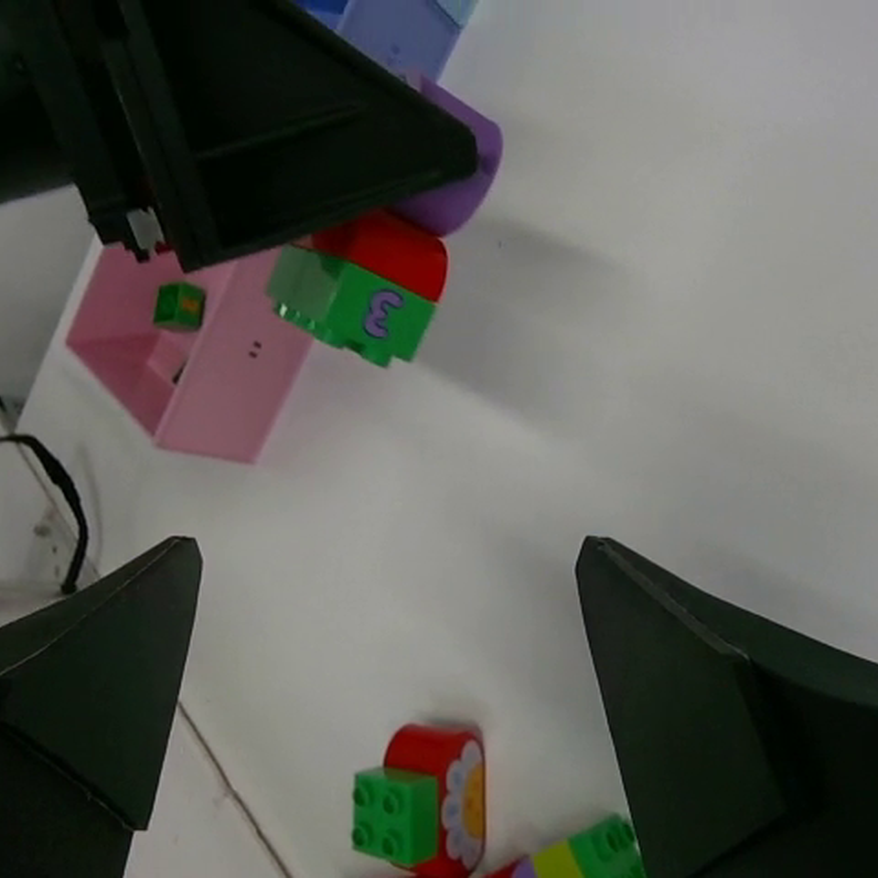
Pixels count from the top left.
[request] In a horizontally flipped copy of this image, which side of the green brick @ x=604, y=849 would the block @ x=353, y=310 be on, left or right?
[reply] right
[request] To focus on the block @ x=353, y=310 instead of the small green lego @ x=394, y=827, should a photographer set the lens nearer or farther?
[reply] nearer
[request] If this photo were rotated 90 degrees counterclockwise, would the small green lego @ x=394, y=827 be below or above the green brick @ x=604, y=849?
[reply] below
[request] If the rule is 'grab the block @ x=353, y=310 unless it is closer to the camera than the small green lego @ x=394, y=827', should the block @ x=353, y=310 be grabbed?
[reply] no
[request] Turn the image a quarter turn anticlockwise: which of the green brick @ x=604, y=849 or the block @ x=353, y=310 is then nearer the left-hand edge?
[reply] the block
